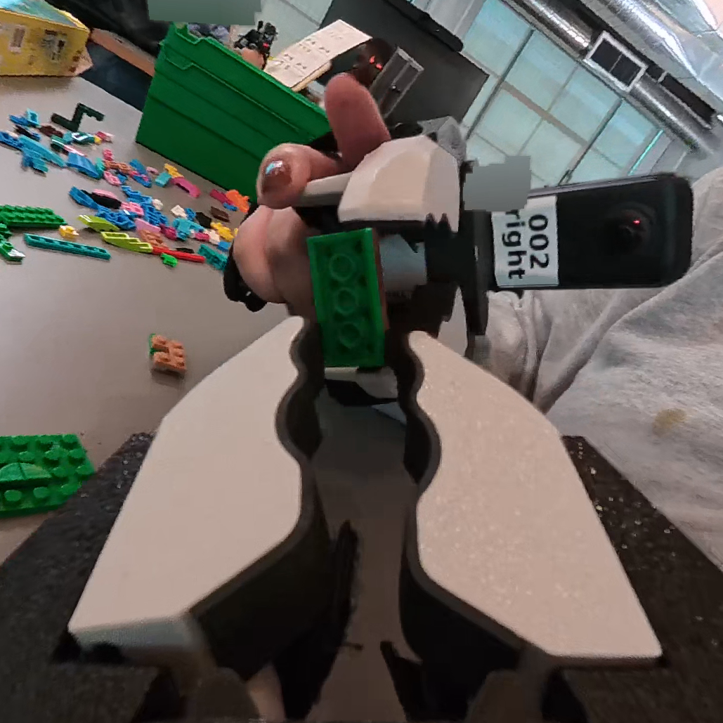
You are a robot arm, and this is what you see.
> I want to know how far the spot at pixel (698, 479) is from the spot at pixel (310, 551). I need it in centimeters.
19 centimeters
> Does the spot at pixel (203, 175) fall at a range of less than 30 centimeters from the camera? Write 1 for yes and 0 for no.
0
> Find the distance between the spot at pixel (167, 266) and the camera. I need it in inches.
15 inches
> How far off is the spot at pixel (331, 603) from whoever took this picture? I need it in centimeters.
20 centimeters
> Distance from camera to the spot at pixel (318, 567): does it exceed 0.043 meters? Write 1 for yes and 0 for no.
1
